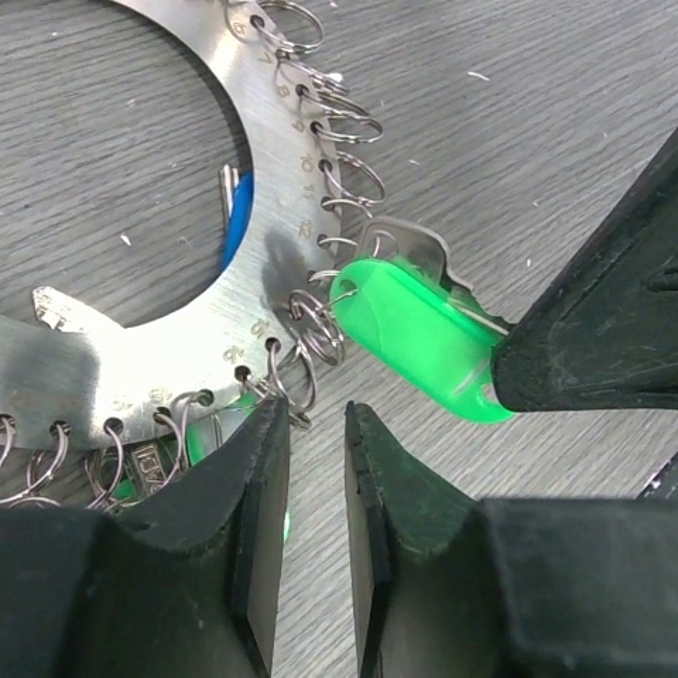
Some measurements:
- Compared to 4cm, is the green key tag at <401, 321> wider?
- no
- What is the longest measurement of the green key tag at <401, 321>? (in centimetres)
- 3.9cm
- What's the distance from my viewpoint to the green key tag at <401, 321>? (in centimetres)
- 12.8cm
